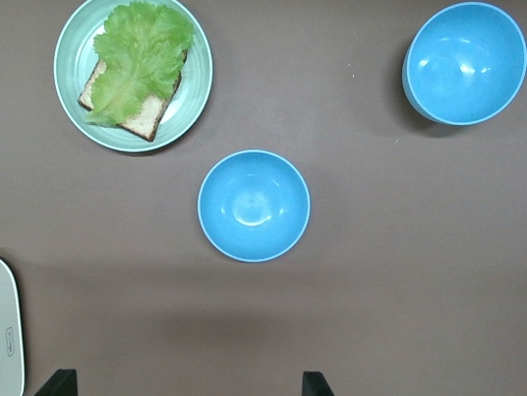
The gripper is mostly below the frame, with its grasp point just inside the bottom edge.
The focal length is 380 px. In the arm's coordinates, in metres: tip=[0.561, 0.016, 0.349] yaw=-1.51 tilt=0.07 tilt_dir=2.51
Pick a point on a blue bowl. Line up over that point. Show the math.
Blue bowl: at (255, 199)
Spot straight below the gripper: (218, 249)
Gap right in the picture ~ 0.048 m
Gap up in the picture ~ 0.060 m
Picture right, in the arm's axes = (cos(yaw), sin(yaw)) = (cos(-1.51), sin(-1.51)) = (0.061, -0.998)
Picture up, in the arm's axes = (-sin(yaw), cos(yaw)) = (0.998, 0.061)
Move = gap right * picture right + gap up * picture up = 0.048 * (0.061, -0.998) + 0.060 * (0.998, 0.061) = (0.063, -0.044) m
Goal = tip + move = (0.561, 0.016) + (0.063, -0.044) = (0.624, -0.028) m
Length of the move = sqrt(0.063**2 + (-0.044)**2) = 0.077 m
Lined up already (within 0.02 m)? 0.077 >= 0.02, so no
